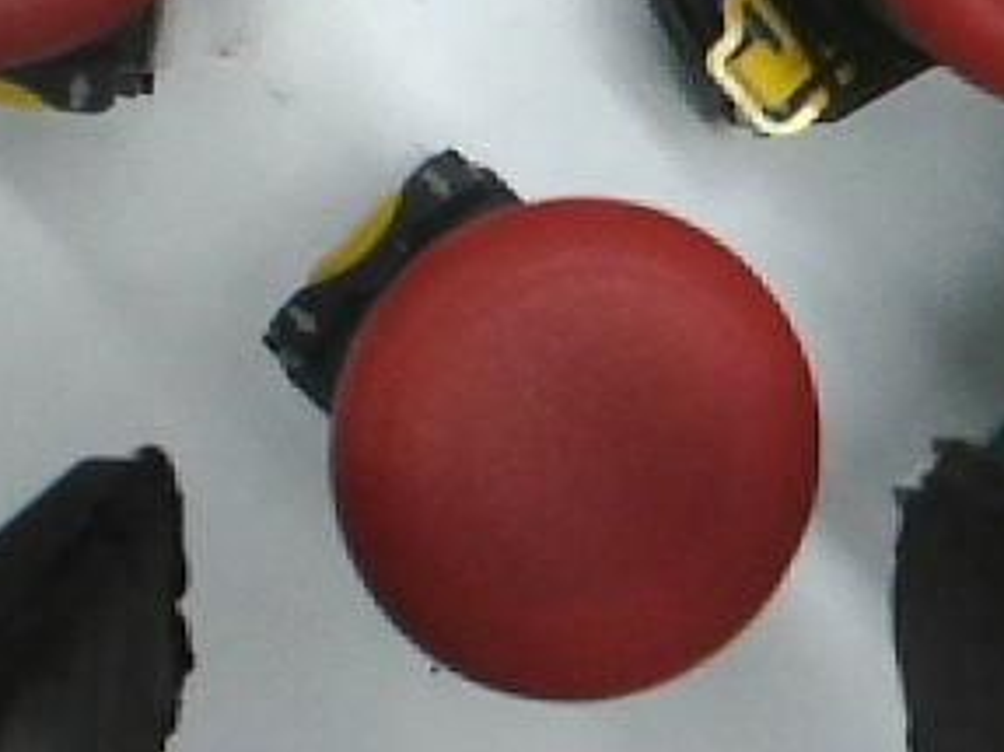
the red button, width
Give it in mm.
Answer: 37 mm or so.
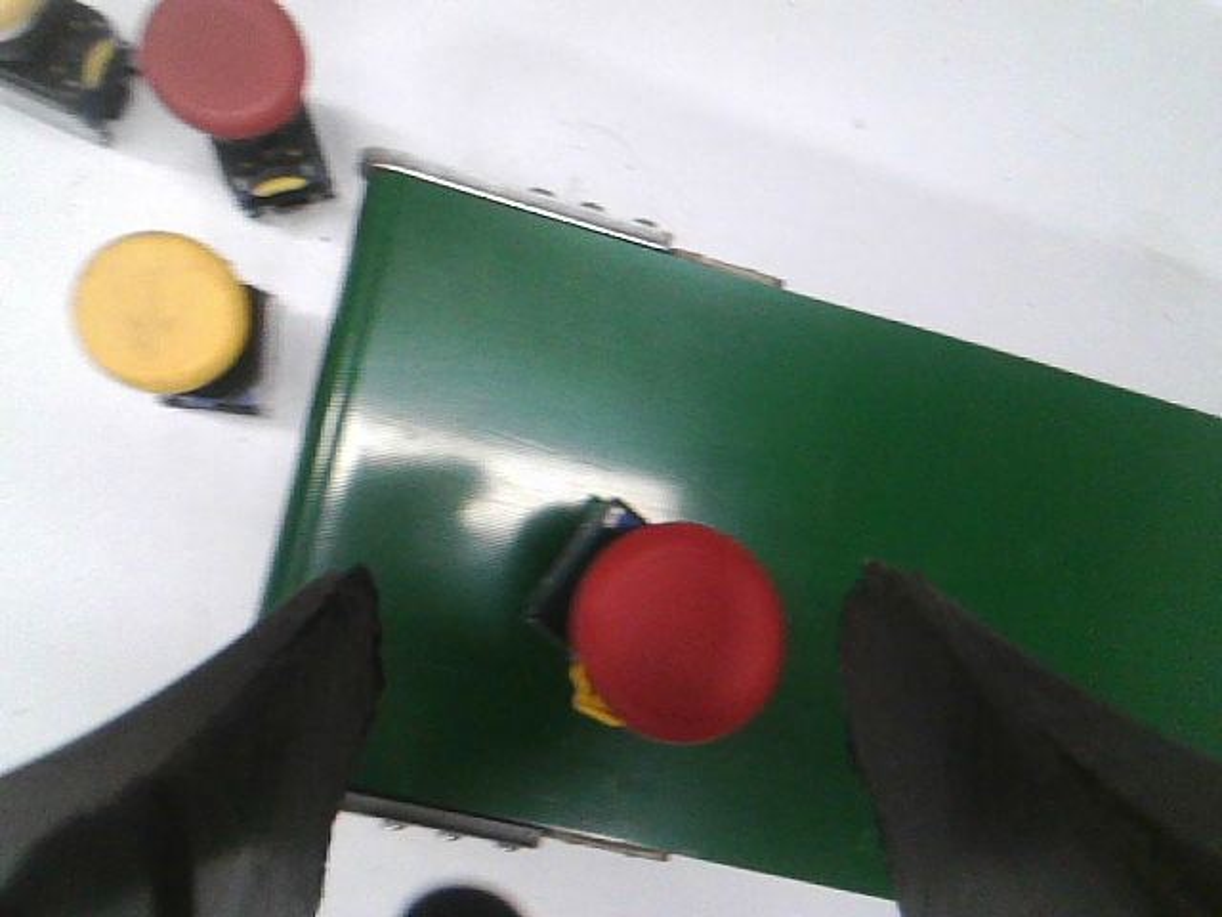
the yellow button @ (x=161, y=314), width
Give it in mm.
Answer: 39 mm or so.
